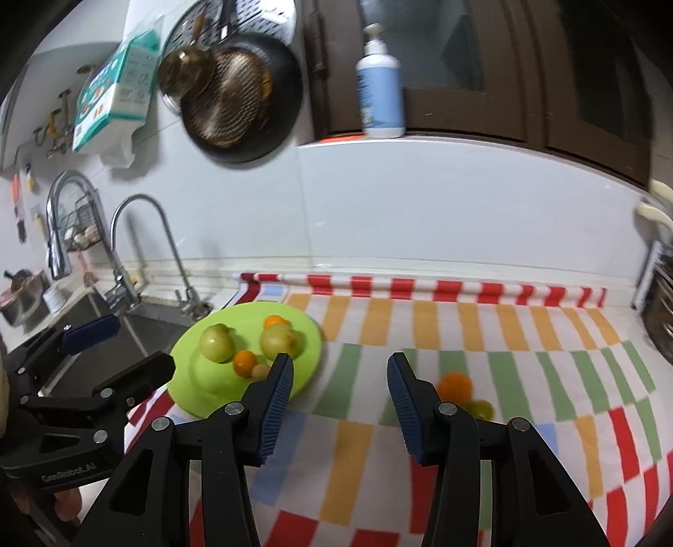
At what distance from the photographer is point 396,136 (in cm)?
32.0

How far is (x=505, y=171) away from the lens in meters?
0.286

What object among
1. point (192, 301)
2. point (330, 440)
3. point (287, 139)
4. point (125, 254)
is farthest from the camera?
point (125, 254)

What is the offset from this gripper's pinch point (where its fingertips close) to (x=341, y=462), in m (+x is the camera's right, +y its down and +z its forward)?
(0.000, 0.124, 0.073)

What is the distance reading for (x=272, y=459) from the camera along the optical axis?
0.677ft

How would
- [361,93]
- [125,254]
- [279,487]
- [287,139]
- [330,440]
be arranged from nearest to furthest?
[279,487] < [330,440] < [361,93] < [287,139] < [125,254]

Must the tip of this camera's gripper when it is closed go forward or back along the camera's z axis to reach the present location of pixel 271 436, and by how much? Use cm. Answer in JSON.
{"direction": "back", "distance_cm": 5.3}

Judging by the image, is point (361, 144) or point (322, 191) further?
point (322, 191)

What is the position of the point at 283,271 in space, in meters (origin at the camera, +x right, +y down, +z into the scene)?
(-0.100, -0.031, 0.445)

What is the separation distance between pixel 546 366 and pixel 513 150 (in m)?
0.303

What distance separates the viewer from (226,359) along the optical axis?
0.306 meters

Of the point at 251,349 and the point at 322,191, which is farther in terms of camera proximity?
the point at 322,191

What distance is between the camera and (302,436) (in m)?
0.230

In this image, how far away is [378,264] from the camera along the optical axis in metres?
0.417

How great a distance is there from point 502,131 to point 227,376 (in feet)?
1.806

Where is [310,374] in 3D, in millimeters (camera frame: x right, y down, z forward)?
(-34, 95, 280)

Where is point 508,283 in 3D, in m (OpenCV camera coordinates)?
(0.270, -0.009, 0.353)

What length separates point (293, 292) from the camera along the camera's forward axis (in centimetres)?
46.0

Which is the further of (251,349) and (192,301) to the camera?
(192,301)

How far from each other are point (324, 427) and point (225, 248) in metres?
0.384

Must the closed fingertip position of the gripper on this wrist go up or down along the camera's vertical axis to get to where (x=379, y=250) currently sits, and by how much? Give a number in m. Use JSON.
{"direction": "up", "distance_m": 0.098}

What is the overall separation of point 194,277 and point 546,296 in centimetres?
70.1

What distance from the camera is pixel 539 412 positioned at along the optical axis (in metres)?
0.202

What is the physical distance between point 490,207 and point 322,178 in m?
0.253

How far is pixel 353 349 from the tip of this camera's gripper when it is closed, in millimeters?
208

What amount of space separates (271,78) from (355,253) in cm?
30.0

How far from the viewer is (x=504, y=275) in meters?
0.364
